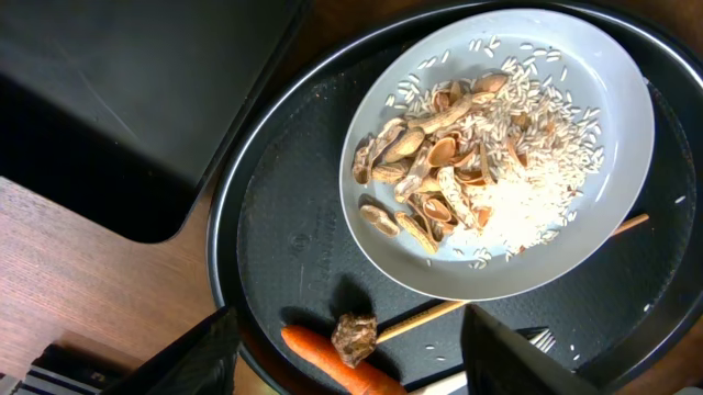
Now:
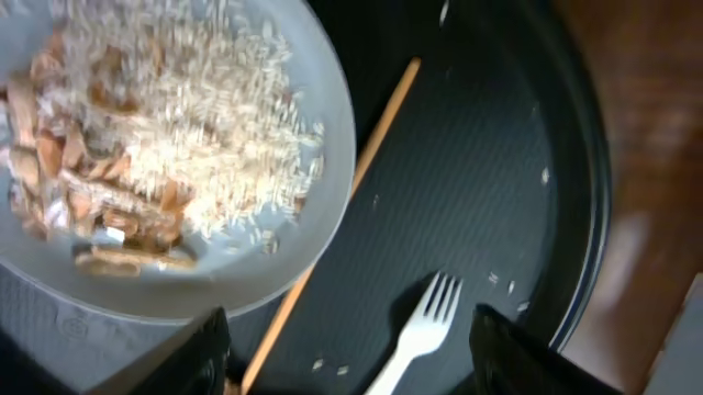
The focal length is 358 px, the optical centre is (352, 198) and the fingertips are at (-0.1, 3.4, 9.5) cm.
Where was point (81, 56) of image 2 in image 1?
[506, 106]
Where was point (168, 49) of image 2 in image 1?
[552, 133]
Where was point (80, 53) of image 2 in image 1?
[507, 104]
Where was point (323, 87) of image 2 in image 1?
[592, 197]
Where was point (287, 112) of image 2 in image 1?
[565, 199]
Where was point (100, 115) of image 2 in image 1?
[501, 151]
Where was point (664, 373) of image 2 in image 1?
out of view
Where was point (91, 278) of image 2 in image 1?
[361, 220]
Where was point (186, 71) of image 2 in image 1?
[553, 153]
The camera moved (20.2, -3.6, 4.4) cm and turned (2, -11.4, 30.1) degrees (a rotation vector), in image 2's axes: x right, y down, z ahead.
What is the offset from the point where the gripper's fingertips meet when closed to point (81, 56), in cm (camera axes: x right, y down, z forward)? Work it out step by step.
In image 1: (506, 106)
Lens distortion: small
Without the rotation = (506, 106) rotated by (-2, 11.4, -30.1) degrees = (520, 21)
Shift in x = 520 - 81 = 439 px
Pixels from centre = 520 - 352 = 168 px
Depth = (focal length * move right - pixels from centre * move ahead) / shift = (358 * 20.2 - 168 * 4.4) / 439 = (7231.6 - 739.2) / 439 = 6492.4 / 439 = 14.8 cm
Right of the camera ≈ -11.4 cm
Down from the camera ≈ -6.0 cm
Offset = (right, down, depth) - fingertips = (-11.4, -6.0, 14.8) - (-0.1, 3.4, 9.5) = (-11.3, -9.4, 5.3) cm
Would the fingertips close on that exact spot? no
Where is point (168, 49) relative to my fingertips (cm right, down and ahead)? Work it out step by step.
In image 1: (552, 133)
Lens distortion: small
Without the rotation = (552, 133) rotated by (-2, 11.4, -30.1) degrees = (584, 16)
Shift in x = 584 - 168 = 416 px
Pixels from centre = 584 - 352 = 232 px
Depth = (focal length * move right - pixels from centre * move ahead) / shift = (358 * 20.2 - 232 * 4.4) / 416 = (7231.6 - 1020.8) / 416 = 6210.8 / 416 = 14.9 cm
Right of the camera ≈ -7.8 cm
Down from the camera ≈ -6.3 cm
Offset = (right, down, depth) - fingertips = (-7.8, -6.3, 14.9) - (-0.1, 3.4, 9.5) = (-7.7, -9.7, 5.4) cm
Would the fingertips close on that exact spot? no
